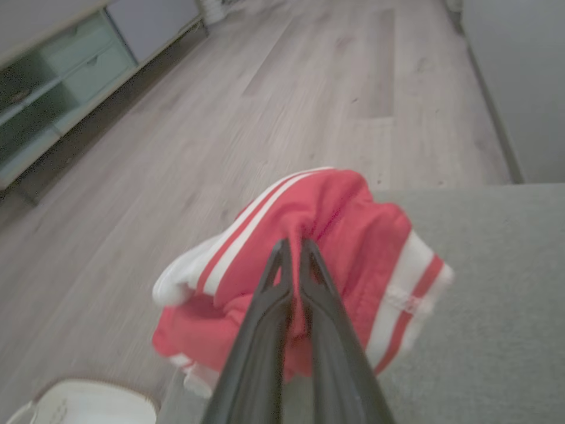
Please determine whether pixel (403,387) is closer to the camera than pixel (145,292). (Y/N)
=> Y
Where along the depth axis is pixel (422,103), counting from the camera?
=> The depth is 102.0cm.
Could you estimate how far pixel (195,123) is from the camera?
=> Depth: 141.1cm.
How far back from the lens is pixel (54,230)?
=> Depth: 112.4cm.
